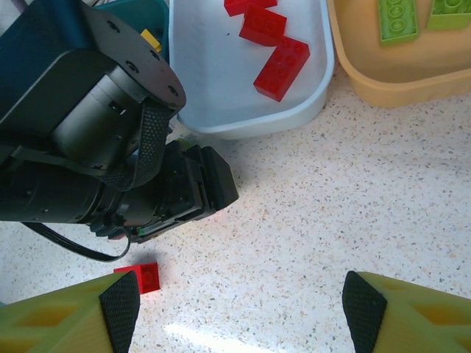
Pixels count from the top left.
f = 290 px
Carrying the green brick @ 398,14 to the red cube @ 263,26 means a horizontal move to the left in the frame.
The vertical direction in the image that takes the gripper away from the green brick @ 398,14 is down.
